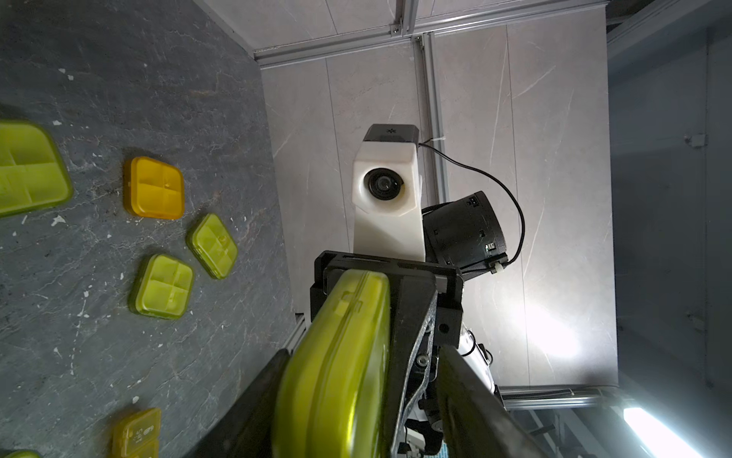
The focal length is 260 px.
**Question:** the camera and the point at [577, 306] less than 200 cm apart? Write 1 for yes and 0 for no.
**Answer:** 1

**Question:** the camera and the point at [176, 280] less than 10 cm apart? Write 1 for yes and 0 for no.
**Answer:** 0

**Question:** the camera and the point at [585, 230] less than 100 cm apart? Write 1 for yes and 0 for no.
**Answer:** 1

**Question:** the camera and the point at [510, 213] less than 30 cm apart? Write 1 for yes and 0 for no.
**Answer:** 0

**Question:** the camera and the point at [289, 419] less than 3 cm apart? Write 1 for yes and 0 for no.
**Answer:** 0

